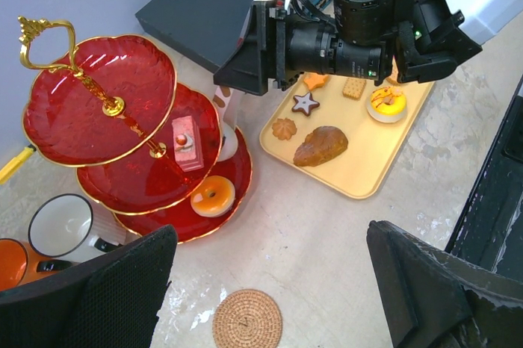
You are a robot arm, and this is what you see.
If you stuck a marker halfway between the white mug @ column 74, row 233 and the glazed donut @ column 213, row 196, which side of the marker would the glazed donut be on, left or right?
right
Would panning the wrist camera slightly left bring the white mug nearer the image centre?
yes
